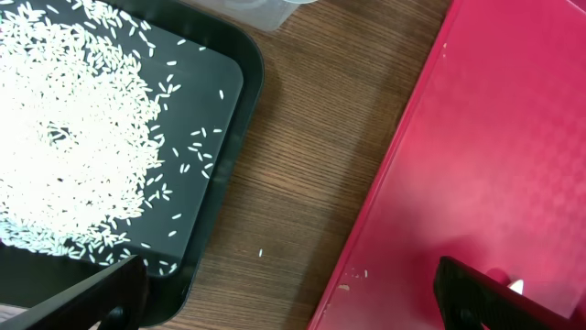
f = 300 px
point (x=420, y=227) distance to camera - 251 millimetres
point (x=148, y=48) or point (x=404, y=47) farther away - Point (x=404, y=47)
point (x=94, y=47) camera distance - 179 millimetres
spatial distance point (x=420, y=227) to point (x=107, y=225) - 239 millimetres
point (x=99, y=238) camera depth - 199 millimetres
camera-to-point (x=312, y=121) distance - 217 millimetres
